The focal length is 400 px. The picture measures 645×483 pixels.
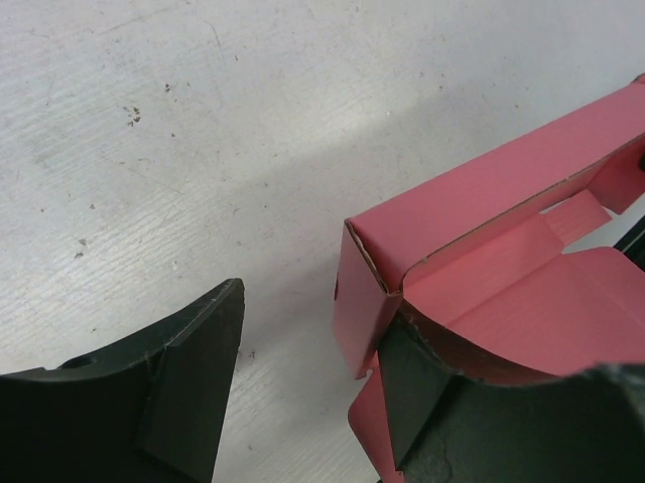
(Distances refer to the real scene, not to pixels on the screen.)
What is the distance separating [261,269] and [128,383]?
173 mm

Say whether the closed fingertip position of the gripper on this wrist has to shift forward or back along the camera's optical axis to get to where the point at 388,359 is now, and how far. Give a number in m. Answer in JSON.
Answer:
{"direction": "back", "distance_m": 0.034}

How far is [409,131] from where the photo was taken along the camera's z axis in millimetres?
281

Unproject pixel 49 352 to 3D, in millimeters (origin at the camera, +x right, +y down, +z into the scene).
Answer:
(-137, 54, 198)

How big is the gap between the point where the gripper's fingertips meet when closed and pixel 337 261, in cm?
10.6

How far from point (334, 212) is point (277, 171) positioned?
4.4 centimetres

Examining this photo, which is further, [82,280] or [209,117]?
[209,117]

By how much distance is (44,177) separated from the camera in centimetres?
20.5

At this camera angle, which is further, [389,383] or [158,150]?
[158,150]

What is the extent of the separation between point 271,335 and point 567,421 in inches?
8.21

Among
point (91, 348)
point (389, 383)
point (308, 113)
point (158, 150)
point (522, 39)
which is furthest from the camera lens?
point (522, 39)

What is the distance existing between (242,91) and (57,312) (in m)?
0.162

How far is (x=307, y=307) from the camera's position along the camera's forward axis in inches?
9.63

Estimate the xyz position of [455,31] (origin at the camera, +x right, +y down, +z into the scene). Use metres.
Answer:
(0.104, -0.166, 0.303)

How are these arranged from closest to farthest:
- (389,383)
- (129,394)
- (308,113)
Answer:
(129,394)
(389,383)
(308,113)

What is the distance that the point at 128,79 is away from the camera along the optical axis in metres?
0.223

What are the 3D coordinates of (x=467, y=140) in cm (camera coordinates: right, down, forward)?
(11.0, -8.0, 29.7)

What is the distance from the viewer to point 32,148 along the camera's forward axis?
20.4 centimetres

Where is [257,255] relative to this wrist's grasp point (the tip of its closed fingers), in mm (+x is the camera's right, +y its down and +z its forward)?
(-33, -12, 88)

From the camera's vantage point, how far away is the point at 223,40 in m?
0.243

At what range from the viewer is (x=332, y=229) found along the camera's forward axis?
0.255 metres

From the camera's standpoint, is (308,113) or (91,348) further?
(308,113)

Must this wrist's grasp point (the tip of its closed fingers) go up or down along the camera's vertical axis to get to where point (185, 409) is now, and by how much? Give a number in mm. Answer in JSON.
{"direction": "down", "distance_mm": 20}

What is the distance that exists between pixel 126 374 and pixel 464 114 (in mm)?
299

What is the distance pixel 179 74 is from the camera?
23.3 centimetres

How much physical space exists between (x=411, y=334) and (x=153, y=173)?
0.184m

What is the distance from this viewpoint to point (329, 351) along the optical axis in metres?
0.246
